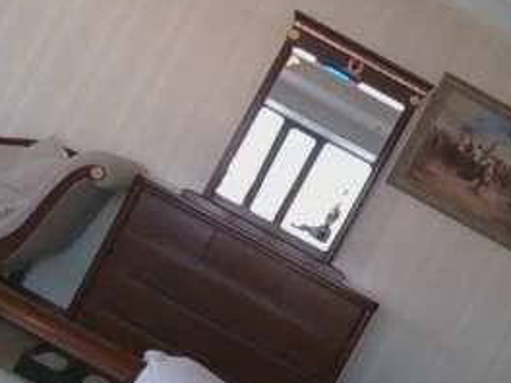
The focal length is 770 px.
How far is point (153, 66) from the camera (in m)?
3.65
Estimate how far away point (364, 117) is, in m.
3.65
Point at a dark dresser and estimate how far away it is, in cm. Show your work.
Location: (182, 279)
Endpoints: (105, 242), (344, 365)
Apparent size = √((344 − 105)² + (365 − 242)²) = 269 px
Actual size ≈ 113.6 cm
Depth = focal length × actual size / apparent size = 770 × 113.6 / 269 = 325.2 cm
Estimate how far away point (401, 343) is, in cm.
373.1
